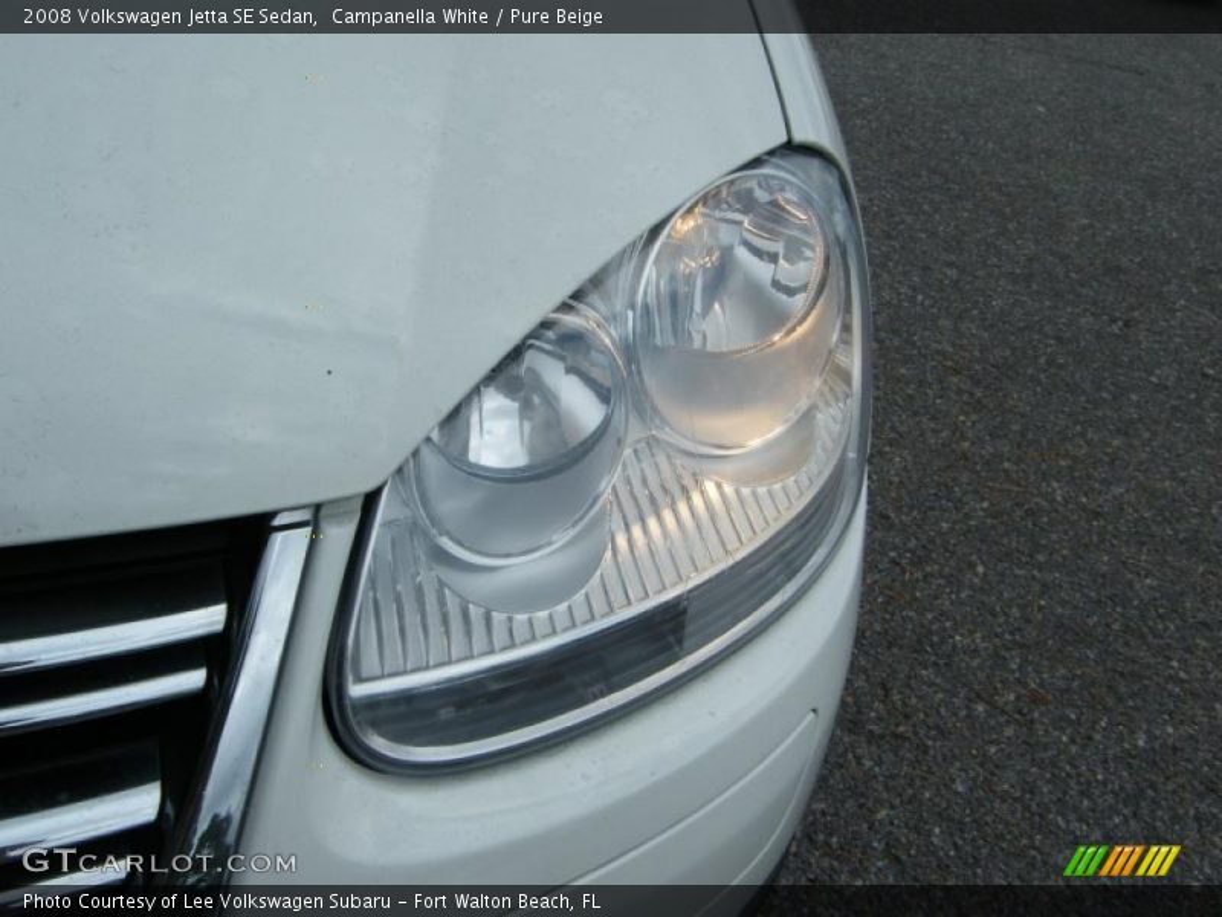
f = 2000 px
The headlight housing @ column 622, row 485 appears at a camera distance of 1.39 m.
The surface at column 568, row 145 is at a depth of 1.36 m.
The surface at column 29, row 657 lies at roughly 1.21 m from the camera.
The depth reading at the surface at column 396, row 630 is 1.30 m.
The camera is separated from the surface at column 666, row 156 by 1.38 m.
